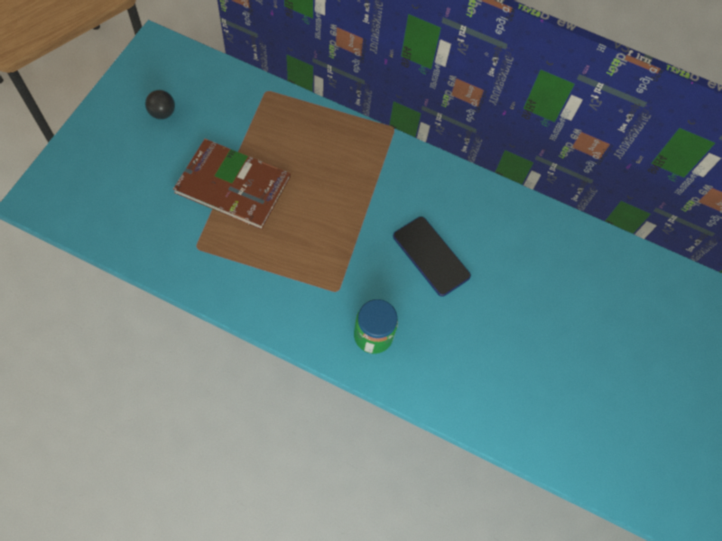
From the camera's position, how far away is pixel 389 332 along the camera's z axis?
119.1cm

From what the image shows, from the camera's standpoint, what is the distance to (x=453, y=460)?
6.744 ft

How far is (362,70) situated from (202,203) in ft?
2.06

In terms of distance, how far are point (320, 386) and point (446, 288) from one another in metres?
0.89

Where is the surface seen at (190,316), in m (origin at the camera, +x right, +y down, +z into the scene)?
(-0.508, 0.136, 2.177)

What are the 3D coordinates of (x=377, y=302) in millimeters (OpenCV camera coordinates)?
(28, 53, 1209)

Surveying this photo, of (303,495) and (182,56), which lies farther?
(303,495)

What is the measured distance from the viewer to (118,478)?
6.493 ft

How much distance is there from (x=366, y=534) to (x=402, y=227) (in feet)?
3.25

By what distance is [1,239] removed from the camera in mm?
2237

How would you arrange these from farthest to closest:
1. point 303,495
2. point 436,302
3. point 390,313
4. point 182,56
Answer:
1. point 303,495
2. point 182,56
3. point 436,302
4. point 390,313

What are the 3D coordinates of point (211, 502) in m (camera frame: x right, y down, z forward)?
(-0.403, 0.628, 1.969)

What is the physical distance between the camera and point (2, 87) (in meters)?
2.46

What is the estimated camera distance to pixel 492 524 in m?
1.99

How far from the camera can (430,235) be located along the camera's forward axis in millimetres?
1363

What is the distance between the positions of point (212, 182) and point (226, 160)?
0.05 metres

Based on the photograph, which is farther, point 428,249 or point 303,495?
point 303,495

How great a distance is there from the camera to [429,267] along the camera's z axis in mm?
1337

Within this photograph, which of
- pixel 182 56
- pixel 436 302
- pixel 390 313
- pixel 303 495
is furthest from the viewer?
pixel 303 495

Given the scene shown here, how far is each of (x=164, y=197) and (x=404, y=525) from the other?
1.14 meters

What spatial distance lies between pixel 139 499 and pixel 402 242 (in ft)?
3.69

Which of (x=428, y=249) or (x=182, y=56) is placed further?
(x=182, y=56)

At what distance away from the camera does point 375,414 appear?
2.09m
